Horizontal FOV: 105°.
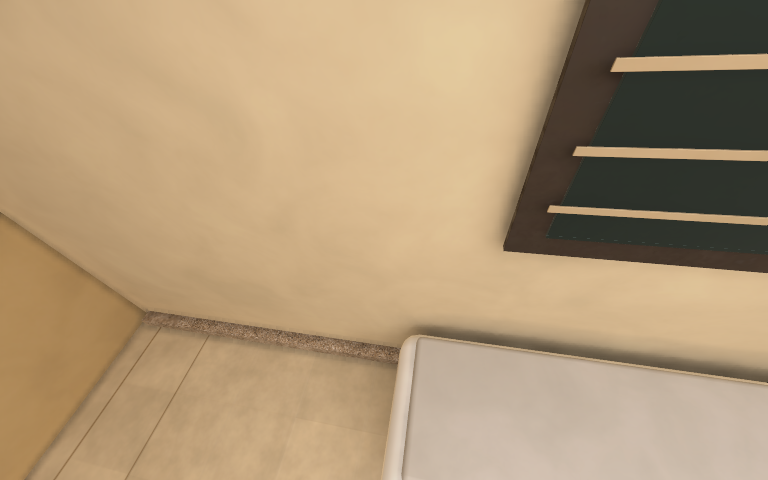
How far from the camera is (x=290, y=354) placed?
1692 mm

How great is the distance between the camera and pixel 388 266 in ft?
3.427

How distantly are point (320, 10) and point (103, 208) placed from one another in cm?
112.8

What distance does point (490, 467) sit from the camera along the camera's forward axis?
0.914 m

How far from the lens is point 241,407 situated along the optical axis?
1.531 metres

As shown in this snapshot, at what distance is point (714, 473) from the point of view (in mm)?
862

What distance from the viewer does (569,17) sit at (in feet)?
1.494

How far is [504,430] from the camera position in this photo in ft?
3.193

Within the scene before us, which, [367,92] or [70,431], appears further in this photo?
[70,431]

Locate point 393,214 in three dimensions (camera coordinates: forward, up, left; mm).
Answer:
(846, 72, -27)

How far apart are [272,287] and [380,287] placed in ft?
1.689

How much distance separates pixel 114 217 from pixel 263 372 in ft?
3.367

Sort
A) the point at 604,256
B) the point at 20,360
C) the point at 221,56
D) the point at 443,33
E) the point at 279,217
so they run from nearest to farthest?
the point at 443,33
the point at 221,56
the point at 604,256
the point at 279,217
the point at 20,360

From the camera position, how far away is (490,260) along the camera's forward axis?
92.1 cm

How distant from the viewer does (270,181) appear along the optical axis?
83.5 centimetres

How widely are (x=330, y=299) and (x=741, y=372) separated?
5.417 ft

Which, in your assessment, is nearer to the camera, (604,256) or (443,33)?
(443,33)

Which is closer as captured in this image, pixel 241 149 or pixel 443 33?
pixel 443 33

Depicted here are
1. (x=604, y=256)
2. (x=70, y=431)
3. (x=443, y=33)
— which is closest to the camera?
(x=443, y=33)

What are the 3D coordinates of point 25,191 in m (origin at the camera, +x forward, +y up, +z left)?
(1.103, 0.180, 1.328)

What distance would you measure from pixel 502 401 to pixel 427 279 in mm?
489

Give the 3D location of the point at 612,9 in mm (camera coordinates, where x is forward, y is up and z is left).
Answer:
(403, 312, -309)

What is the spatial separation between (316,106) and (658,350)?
4.862 feet
